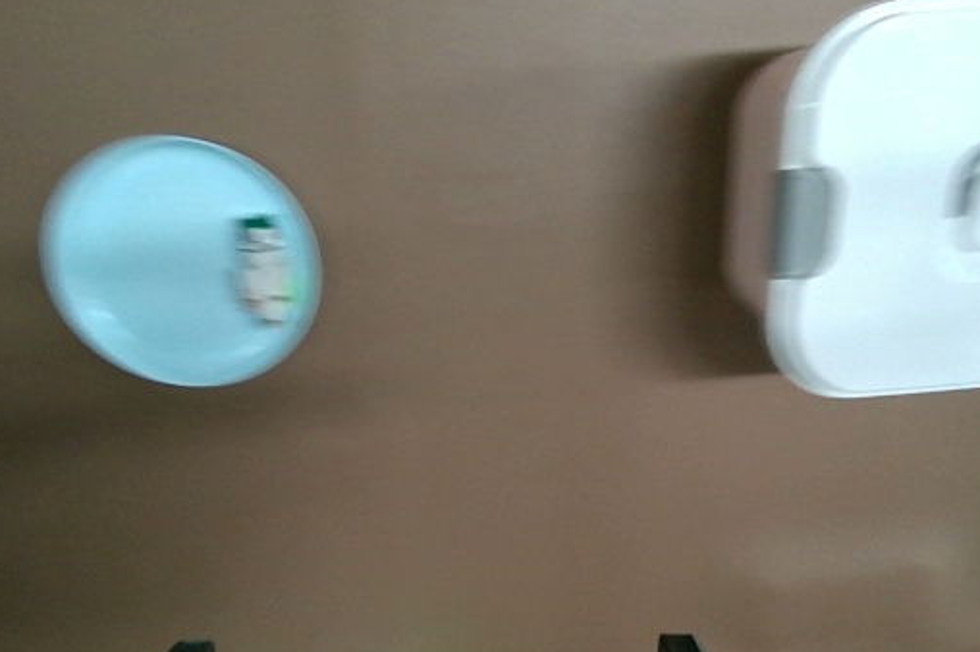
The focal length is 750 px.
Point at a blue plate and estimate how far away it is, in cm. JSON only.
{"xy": [136, 267], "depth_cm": 54.8}
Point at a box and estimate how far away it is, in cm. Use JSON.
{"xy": [948, 191], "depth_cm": 44.3}
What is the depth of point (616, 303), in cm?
60.6
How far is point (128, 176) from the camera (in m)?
0.526
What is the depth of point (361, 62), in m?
0.521
